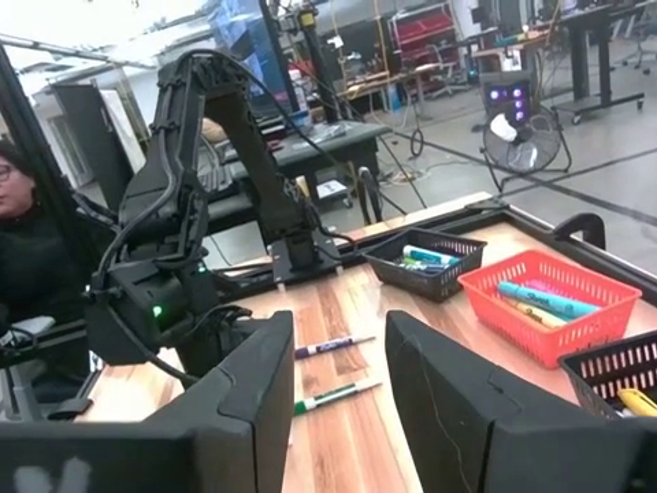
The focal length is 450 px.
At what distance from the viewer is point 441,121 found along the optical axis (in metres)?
4.550

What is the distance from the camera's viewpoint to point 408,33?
4.372 metres

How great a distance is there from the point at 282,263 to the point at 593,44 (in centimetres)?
425.5

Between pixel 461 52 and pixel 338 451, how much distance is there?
457.5 cm

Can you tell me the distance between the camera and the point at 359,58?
4556 mm

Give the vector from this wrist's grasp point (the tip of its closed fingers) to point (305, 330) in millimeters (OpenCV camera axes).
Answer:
(-37, 103, 533)

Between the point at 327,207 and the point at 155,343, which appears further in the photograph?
the point at 327,207

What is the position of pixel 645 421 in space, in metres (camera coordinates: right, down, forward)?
(0.026, 0.014, 0.038)

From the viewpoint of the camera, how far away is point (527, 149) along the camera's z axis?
3345 millimetres

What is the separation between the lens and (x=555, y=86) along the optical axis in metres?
4.105

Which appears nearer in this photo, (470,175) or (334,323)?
(334,323)

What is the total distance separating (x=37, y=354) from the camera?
78.1cm

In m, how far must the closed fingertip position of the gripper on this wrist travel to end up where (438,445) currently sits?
0.040

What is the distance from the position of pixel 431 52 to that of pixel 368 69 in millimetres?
626

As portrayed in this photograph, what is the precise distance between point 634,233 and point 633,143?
5.020 feet

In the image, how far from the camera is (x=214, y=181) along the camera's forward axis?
135.3 cm

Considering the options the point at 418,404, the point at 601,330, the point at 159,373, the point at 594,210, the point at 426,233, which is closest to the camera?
the point at 418,404

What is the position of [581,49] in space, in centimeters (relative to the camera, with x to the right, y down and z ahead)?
(216.0, -168.8, 395.3)

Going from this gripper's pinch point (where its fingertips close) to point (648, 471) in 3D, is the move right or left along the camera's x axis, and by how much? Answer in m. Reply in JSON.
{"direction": "right", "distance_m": 0.024}

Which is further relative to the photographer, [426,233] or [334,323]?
[426,233]

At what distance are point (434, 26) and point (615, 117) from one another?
1.807 meters

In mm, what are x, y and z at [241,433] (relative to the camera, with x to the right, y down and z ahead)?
(-11, 23, 53)

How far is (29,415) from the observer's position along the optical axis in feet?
3.789

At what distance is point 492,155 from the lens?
3.463 metres

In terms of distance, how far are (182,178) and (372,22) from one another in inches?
180.15

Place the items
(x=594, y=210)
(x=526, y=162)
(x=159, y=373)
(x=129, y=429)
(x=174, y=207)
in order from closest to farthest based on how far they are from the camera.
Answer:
(x=129, y=429), (x=174, y=207), (x=159, y=373), (x=594, y=210), (x=526, y=162)

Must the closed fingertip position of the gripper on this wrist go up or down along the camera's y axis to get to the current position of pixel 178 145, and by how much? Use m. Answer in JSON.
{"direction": "up", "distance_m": 0.117}
